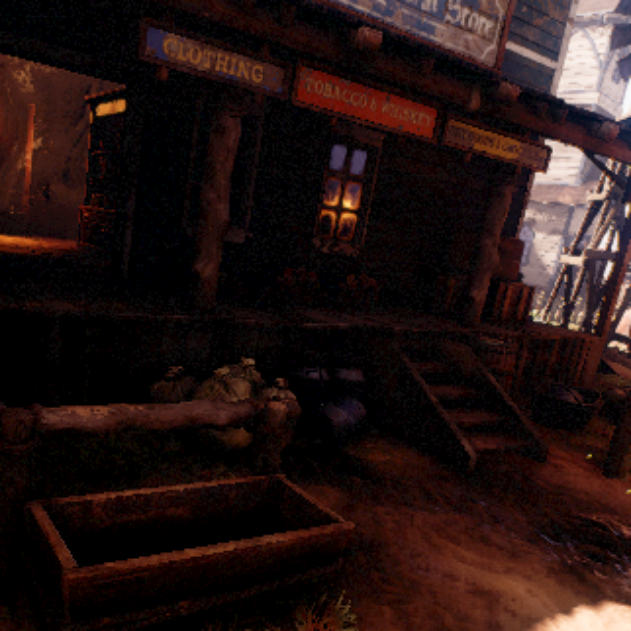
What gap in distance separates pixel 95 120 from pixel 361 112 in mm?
6898

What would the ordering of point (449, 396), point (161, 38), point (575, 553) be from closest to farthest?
1. point (575, 553)
2. point (161, 38)
3. point (449, 396)

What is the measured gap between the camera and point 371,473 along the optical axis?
5487mm

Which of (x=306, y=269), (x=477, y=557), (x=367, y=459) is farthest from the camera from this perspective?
(x=306, y=269)

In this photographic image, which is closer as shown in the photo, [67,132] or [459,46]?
[459,46]

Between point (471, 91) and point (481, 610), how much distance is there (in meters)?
5.45

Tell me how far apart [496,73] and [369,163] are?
224 cm

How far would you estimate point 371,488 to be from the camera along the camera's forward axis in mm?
5121

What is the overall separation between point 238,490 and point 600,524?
11.1 ft

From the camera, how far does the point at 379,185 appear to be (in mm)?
9471

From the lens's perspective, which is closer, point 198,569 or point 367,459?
point 198,569

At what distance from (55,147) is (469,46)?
397 inches

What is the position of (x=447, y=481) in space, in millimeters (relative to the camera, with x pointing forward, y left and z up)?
(5624, -1149, -1493)

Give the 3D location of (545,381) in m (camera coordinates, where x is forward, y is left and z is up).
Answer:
(9.28, -3.18, -0.99)

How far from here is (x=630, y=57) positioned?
1463 cm

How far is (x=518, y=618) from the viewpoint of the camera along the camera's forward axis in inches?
141

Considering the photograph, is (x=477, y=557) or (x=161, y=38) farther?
(x=161, y=38)

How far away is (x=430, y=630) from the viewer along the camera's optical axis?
3283mm

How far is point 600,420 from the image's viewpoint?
28.4 feet

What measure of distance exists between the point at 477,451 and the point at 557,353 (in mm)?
4253

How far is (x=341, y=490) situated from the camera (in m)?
4.96

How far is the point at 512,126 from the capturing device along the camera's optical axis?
7.94 m

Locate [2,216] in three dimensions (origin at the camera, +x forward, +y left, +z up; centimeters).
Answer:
(1222, 632, 197)
